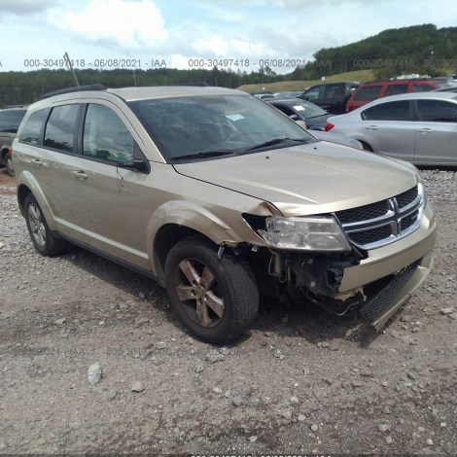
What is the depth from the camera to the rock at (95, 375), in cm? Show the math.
Edges: (95, 362), (95, 385)
Physical size across the line of sight ≈ 15.5 cm
Size in pixels = 385 - 362 = 23 px
Focal length ≈ 480 px
Distance from the camera = focal length * physical size / size in pixels = 480 * 15.5 / 23 = 323.5 cm
